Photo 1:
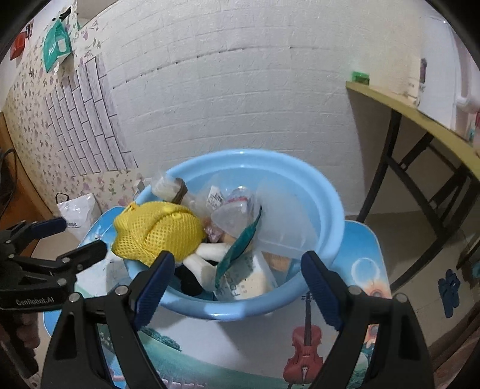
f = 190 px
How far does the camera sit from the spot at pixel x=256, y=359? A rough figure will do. 6 in
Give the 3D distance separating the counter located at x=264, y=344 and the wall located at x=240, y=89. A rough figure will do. 25 in
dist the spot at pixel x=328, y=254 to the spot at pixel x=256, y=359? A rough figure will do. 5 in
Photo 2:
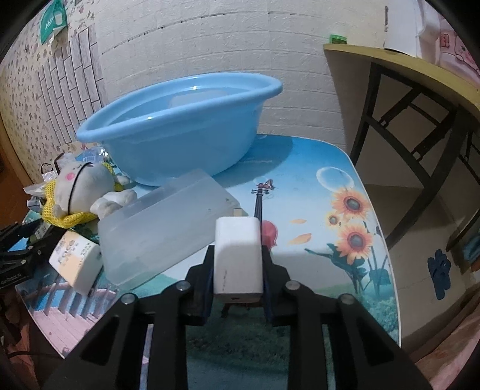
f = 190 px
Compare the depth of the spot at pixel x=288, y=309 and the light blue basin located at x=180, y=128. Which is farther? the light blue basin located at x=180, y=128
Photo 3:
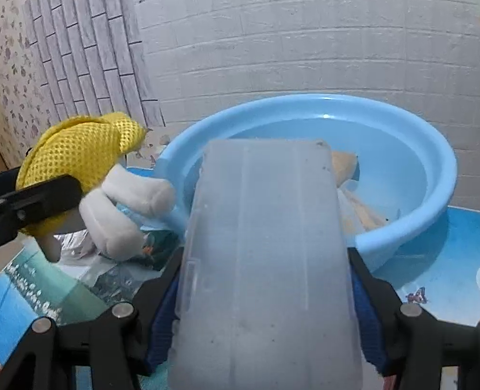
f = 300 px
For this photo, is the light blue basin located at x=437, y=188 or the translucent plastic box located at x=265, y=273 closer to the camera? the translucent plastic box
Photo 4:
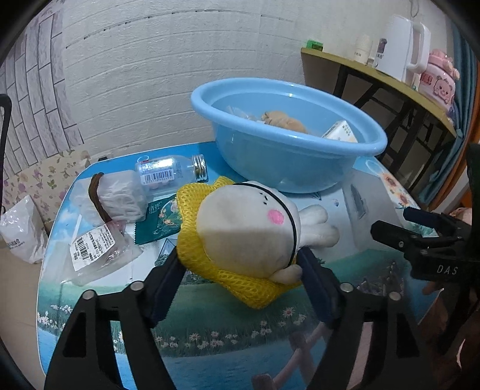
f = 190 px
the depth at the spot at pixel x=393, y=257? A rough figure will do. 6 in
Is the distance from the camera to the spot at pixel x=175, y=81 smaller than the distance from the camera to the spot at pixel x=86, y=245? no
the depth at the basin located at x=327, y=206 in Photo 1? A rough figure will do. 7 in
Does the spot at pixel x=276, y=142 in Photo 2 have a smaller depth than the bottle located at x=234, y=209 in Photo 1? no
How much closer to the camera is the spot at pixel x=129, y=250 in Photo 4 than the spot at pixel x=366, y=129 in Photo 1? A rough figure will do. 16 in
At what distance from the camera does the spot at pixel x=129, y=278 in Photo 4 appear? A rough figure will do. 5 in
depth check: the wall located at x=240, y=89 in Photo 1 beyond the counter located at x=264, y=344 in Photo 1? yes
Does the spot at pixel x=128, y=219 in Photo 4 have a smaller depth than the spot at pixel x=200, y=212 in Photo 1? yes
